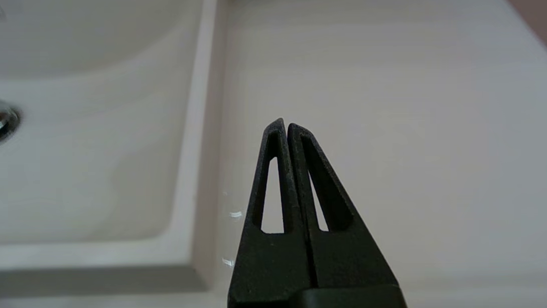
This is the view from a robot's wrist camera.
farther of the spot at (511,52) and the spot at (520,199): spot at (511,52)
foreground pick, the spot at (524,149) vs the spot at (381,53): spot at (524,149)
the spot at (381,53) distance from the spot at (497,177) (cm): 18.1
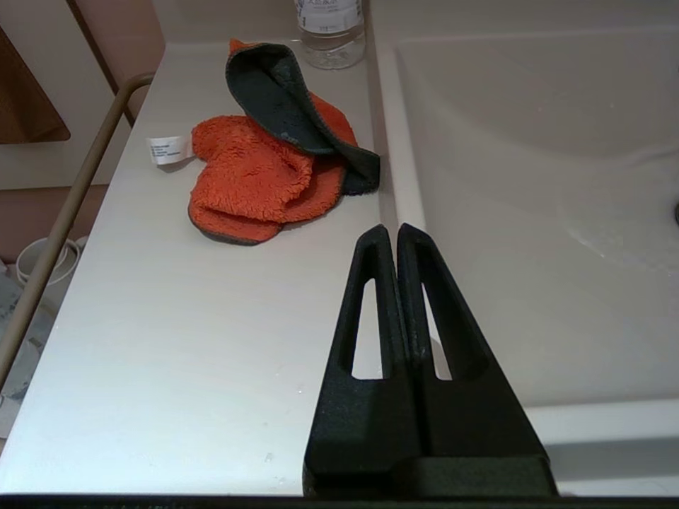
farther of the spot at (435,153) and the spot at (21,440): spot at (435,153)
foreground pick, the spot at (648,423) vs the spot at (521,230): spot at (648,423)
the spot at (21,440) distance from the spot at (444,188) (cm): 33.5
